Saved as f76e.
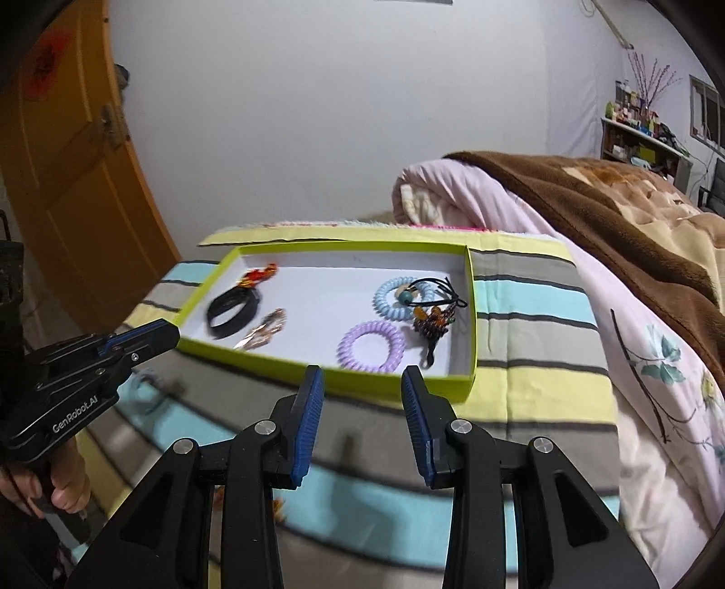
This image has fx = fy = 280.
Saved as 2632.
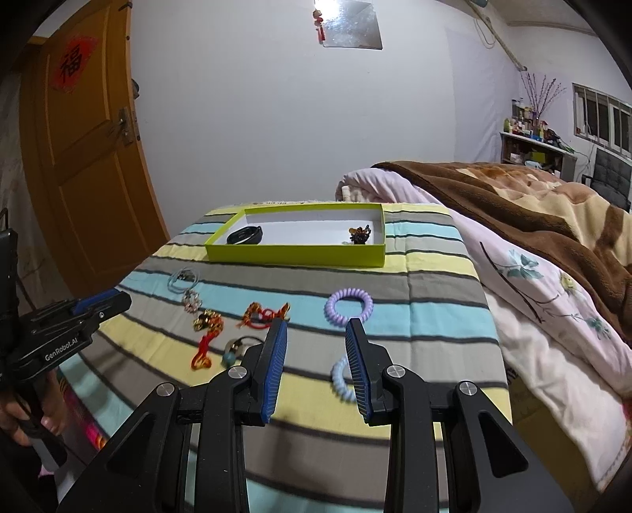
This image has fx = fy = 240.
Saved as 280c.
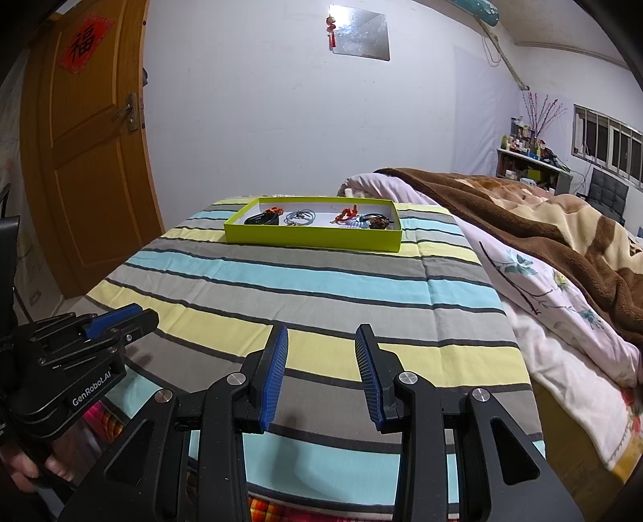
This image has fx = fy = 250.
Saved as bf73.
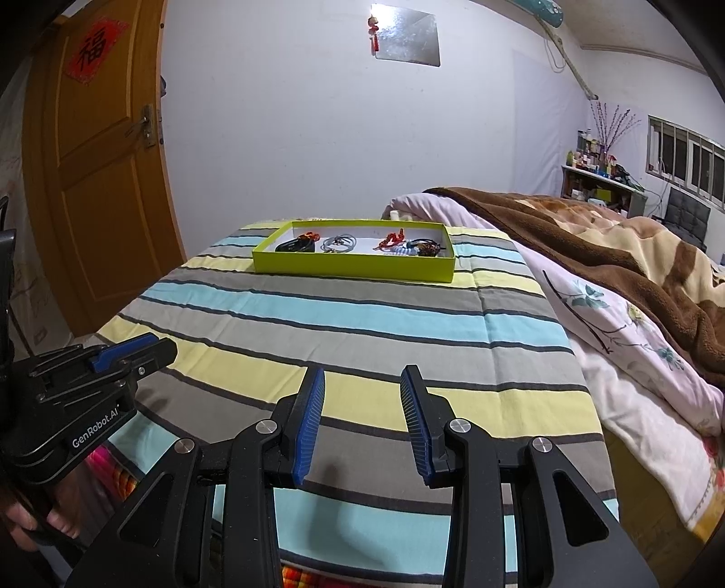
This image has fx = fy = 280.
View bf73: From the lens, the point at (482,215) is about 66.8 centimeters away.
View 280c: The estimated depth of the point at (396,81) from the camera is 120.5 centimeters.
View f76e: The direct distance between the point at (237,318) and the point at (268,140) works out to 106.2 centimeters.
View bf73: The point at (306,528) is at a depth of 11.6 centimeters.
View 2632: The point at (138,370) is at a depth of 20.2 centimeters.
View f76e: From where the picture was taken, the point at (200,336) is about 26.4 centimeters away.
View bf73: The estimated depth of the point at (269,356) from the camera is 24.1 centimeters.
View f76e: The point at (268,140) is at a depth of 99.5 centimeters.
